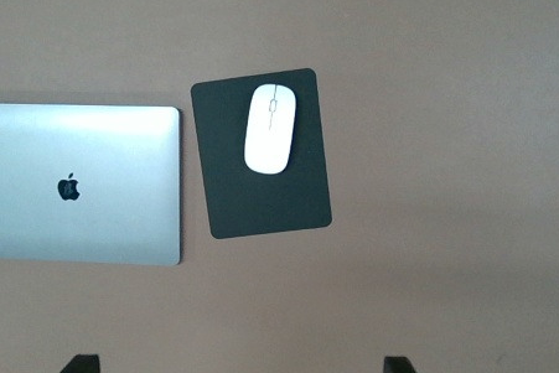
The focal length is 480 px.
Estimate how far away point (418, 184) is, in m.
0.630
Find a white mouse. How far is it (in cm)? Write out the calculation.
Position in the image: (272, 113)
Edge pixels: (264, 174), (275, 84)
Size in the image = sqrt((275 - 264)**2 + (174 - 84)**2) = 91 px
Real size ~ 11.4 cm
Depth = focal length * real size / size in the image = 480 * 11.4 / 91 = 60.1 cm
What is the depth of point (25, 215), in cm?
65.3
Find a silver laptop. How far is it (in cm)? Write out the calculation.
Position in the image: (65, 182)
Edge pixels: (66, 260), (69, 105)
Size in the image = sqrt((69 - 66)**2 + (260 - 105)**2) = 155 px
Real size ~ 21.0 cm
Depth = focal length * real size / size in the image = 480 * 21.0 / 155 = 65.0 cm
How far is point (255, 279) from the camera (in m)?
0.656
